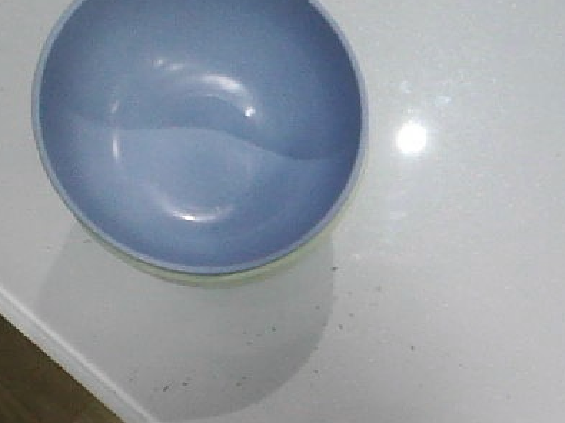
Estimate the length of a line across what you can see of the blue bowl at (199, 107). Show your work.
Actual span ≈ 13.4 cm
Edge pixels: (35, 121), (362, 121)
Apparent span = 362 − 35 = 327 px
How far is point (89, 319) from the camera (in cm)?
33.8
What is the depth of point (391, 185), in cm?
35.9
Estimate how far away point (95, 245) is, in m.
0.350
